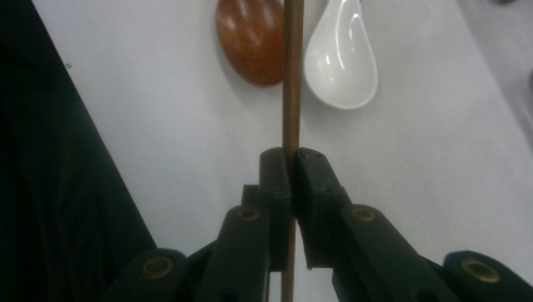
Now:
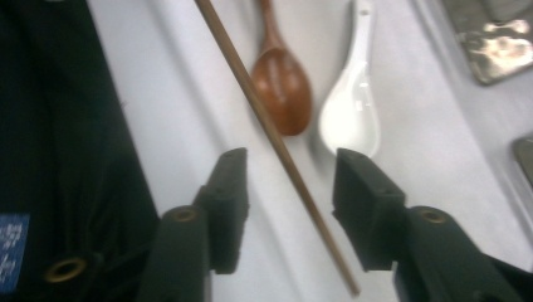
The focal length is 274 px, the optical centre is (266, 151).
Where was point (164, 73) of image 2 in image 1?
[111, 24]
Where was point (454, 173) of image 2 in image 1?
[466, 112]
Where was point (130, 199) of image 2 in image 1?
[102, 177]
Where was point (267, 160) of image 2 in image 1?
[247, 118]
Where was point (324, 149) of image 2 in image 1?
[312, 97]
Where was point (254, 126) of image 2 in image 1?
[228, 79]
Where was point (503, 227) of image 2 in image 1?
[521, 168]
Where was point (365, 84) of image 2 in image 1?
[357, 15]
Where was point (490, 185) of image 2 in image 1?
[508, 123]
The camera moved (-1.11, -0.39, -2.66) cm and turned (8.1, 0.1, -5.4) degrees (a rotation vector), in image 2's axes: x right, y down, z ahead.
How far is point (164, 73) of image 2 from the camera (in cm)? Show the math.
In image 1: (111, 24)
Lens distortion: small
Corrected for the turn = (111, 24) rotated by (-8.1, -0.1, 5.4) degrees = (129, 55)
Disparity in x = 129 - 164 = -35 px
Pixels from centre = 129 - 266 = -137 px
Depth = (focal length · move right - pixels from centre · move ahead) / disparity = (274 · (-1.11) - (-137) · (-2.66)) / (-35) = (-304.14 - 364.42) / (-35) = -668.56 / (-35) = 19.1 cm
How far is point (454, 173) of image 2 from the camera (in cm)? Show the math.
In image 1: (466, 112)
Lens distortion: small
Corrected for the turn = (466, 112) rotated by (-8.1, -0.1, 5.4) degrees = (465, 170)
Disparity in x = 465 - 454 = 11 px
Pixels from centre = 465 - 266 = 199 px
Depth = (focal length · move right - pixels from centre · move ahead) / disparity = (274 · (-1.11) - 199 · (-2.66)) / 11 = (-304.14 - (-529.34)) / 11 = 225.2 / 11 = 20.5 cm
